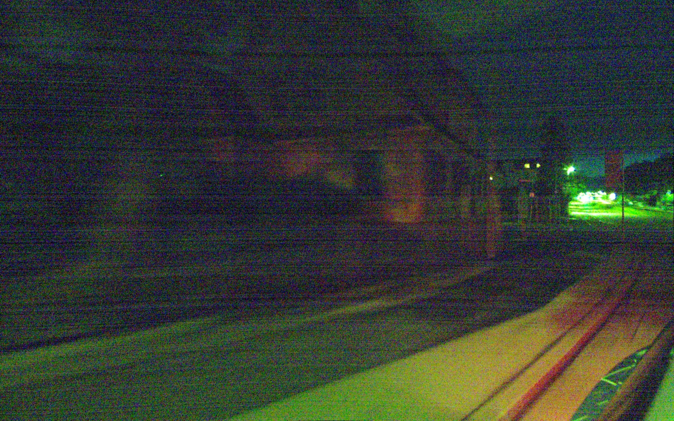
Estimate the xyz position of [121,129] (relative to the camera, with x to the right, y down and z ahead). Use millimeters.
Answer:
(-3328, -1165, 5495)

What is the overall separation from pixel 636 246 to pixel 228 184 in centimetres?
1552

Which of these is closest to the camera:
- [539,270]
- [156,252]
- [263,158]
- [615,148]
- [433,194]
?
[156,252]

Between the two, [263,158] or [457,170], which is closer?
[263,158]

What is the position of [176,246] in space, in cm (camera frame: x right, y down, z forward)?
(-359, 88, 802)

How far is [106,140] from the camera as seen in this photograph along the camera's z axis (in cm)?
535

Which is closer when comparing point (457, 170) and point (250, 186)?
point (250, 186)

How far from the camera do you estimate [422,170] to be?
40.1ft

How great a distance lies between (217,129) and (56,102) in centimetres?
838

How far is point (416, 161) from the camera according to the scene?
12.3m

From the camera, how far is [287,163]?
1543 cm

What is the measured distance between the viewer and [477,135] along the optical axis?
61.5 ft

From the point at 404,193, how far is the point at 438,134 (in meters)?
2.50

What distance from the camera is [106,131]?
5562 millimetres

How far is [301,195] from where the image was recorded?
37.5 ft

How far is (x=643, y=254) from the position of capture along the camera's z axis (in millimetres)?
10974

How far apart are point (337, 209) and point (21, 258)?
7794 millimetres

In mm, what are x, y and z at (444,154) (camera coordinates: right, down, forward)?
(4776, -2123, 14881)

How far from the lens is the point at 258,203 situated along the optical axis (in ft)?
37.5

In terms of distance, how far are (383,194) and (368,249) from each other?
561cm

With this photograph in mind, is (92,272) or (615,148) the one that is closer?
(92,272)

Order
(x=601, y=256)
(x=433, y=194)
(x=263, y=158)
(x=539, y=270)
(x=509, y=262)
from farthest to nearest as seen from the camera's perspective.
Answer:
(x=263, y=158)
(x=433, y=194)
(x=601, y=256)
(x=509, y=262)
(x=539, y=270)

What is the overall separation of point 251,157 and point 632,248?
15.0m
